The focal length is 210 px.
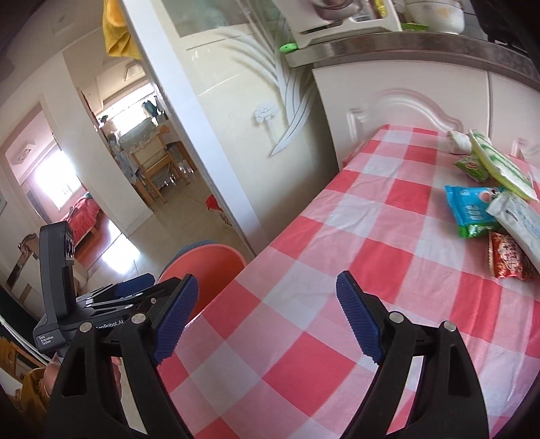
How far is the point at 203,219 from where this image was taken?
5.127ft

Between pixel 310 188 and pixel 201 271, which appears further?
pixel 310 188

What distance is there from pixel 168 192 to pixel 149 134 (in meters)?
0.806

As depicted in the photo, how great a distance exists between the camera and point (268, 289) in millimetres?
205

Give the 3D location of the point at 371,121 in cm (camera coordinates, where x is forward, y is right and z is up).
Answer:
(38.9, 23.8, 22.6)

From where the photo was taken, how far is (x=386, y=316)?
0.070m

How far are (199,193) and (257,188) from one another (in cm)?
157.4

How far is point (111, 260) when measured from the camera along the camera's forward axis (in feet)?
5.666

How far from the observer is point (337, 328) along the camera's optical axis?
0.488 feet

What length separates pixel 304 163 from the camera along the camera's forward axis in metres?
0.606

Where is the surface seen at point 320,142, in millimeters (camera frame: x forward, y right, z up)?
(621, 174, 252)

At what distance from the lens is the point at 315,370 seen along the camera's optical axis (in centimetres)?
12.9

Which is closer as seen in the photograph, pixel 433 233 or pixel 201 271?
pixel 433 233

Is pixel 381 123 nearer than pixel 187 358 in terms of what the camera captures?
No

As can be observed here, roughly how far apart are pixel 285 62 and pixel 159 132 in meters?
1.885

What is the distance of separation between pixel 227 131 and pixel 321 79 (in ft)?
0.851

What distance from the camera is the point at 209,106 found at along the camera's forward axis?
1.210ft

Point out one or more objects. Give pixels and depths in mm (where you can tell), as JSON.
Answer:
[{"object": "red-and-white checked plastic cloth", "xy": [354, 243], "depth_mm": 203}, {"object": "blue-green packet", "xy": [469, 210]}, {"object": "red snack packet", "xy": [508, 258]}, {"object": "green-and-cream bag", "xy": [499, 162]}, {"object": "white pouch", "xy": [520, 220]}, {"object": "small green sachet", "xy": [470, 165]}]
